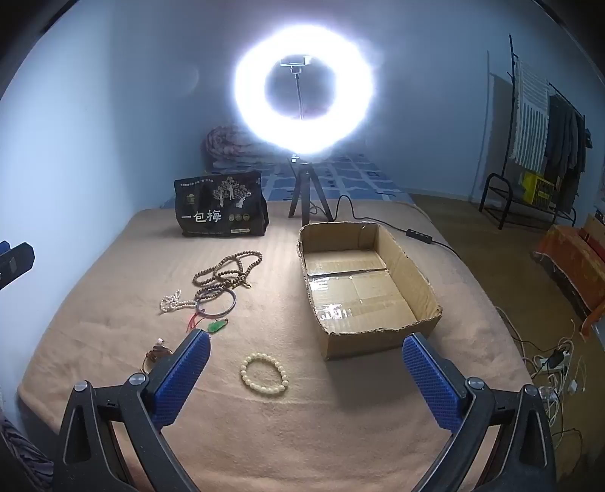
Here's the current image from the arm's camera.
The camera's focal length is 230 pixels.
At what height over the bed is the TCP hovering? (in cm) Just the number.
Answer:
17.2
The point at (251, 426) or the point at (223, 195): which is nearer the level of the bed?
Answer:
point at (251, 426)
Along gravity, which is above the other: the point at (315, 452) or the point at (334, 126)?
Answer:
point at (334, 126)
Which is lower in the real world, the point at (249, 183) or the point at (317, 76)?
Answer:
point at (249, 183)
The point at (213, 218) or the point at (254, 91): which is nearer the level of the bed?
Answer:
point at (213, 218)
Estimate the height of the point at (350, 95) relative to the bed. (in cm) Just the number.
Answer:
32.8
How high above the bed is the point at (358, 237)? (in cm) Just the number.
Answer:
3.5
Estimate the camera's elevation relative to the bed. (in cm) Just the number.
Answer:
27.8
